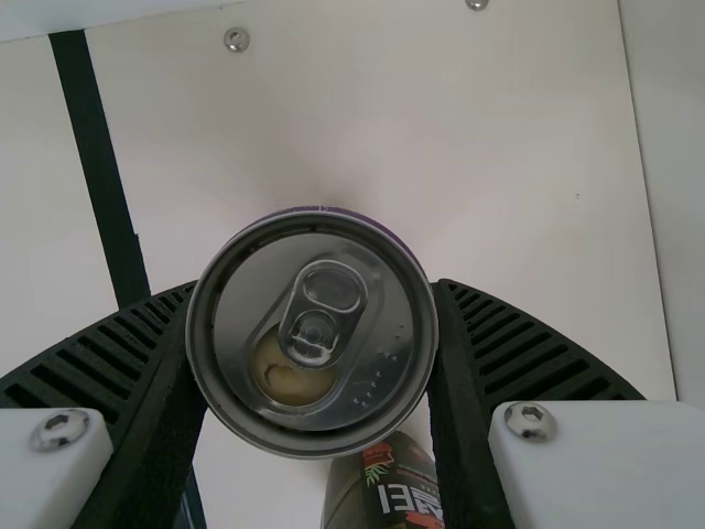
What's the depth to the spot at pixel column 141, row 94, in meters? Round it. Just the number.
0.23
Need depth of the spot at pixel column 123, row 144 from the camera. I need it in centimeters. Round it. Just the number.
24
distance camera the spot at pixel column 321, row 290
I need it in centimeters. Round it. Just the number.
9
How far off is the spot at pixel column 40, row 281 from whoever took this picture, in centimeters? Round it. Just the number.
24
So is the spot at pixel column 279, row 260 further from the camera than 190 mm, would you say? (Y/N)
N
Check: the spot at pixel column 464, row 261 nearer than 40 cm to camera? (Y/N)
Y
